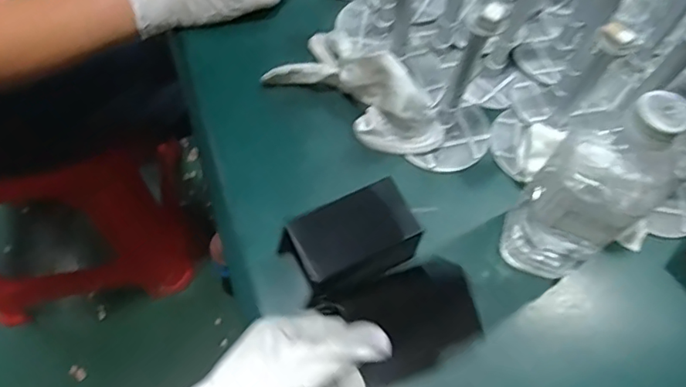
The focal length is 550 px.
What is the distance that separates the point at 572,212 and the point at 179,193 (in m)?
1.021

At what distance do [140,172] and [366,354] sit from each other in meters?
0.949

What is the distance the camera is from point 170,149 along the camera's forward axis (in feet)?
4.152

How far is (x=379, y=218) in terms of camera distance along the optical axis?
0.427 metres

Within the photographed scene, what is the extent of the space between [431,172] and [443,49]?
0.142m

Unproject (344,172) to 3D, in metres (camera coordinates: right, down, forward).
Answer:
(0.001, -0.020, 0.513)

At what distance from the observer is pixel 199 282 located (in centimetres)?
121.8

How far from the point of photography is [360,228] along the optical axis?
0.426 metres

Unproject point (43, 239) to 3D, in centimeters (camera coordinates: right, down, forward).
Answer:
(-66.0, 10.1, 121.9)

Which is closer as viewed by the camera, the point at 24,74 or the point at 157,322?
the point at 24,74

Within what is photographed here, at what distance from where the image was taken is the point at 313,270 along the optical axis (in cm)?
41.2

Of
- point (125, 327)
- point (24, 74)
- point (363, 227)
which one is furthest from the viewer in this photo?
point (125, 327)

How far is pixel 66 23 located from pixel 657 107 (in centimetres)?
48.0

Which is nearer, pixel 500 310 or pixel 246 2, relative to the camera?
pixel 500 310

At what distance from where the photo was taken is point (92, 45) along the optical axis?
52.8 cm

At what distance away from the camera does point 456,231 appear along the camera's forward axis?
48.6cm

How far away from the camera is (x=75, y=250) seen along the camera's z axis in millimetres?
1206

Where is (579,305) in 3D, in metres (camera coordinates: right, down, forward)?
(0.202, 0.095, 0.471)

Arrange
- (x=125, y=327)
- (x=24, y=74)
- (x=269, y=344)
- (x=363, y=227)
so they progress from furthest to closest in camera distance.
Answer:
(x=125, y=327), (x=24, y=74), (x=363, y=227), (x=269, y=344)

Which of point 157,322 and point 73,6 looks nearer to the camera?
point 73,6

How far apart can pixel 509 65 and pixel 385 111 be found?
159 mm

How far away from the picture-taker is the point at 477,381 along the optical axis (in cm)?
44.2

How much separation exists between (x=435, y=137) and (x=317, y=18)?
19.4cm
